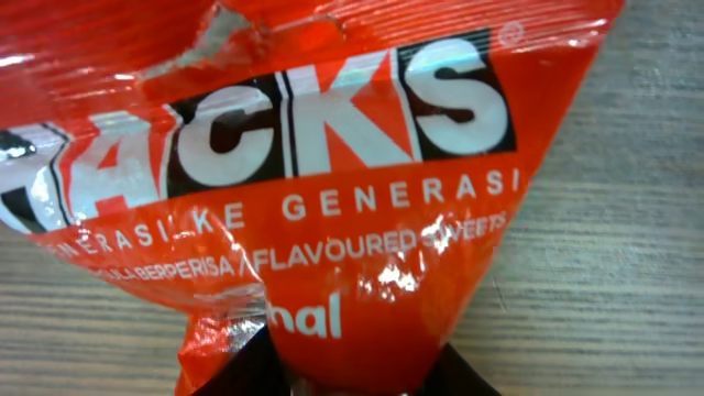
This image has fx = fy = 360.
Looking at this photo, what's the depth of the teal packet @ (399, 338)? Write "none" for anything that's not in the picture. none
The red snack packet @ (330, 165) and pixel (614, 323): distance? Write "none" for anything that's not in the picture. 11.7 centimetres
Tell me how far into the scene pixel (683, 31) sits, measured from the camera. 8.0 centimetres
